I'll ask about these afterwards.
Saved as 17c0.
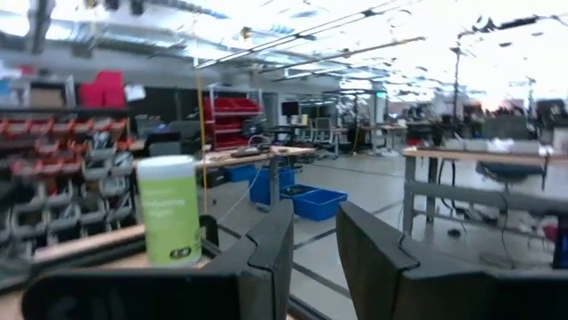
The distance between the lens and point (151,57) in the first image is 4328 mm.
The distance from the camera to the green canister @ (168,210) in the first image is 538 mm.
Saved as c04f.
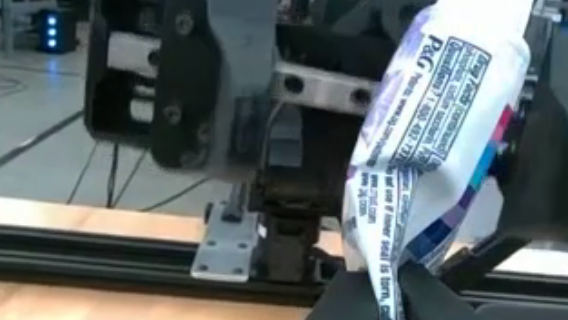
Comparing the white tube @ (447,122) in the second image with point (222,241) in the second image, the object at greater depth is point (222,241) in the second image.
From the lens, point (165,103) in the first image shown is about 3952 mm away.
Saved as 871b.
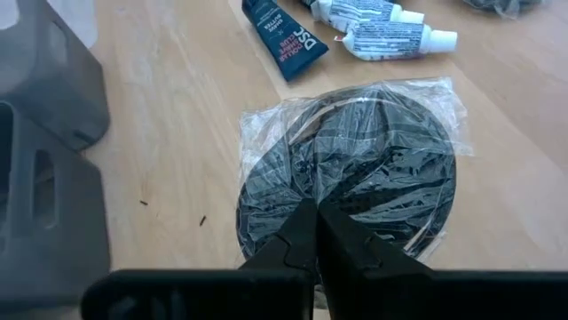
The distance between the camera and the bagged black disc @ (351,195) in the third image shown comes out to 106 mm.
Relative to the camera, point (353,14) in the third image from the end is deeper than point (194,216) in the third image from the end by 3851 mm.
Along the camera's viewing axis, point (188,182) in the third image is 242 mm out.
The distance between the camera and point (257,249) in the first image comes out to 66 mm.
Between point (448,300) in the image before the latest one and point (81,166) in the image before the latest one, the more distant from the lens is point (81,166) in the image before the latest one.
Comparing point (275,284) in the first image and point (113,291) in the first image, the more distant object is point (275,284) in the first image.
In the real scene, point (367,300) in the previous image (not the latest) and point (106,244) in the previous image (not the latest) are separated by 515 mm, point to point.
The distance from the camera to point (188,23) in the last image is 332 mm.
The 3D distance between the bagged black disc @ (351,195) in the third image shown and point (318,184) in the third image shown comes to 13 mm.
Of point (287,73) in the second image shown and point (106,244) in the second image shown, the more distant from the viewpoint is point (106,244) in the second image shown.
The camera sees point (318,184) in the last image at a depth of 107 mm.
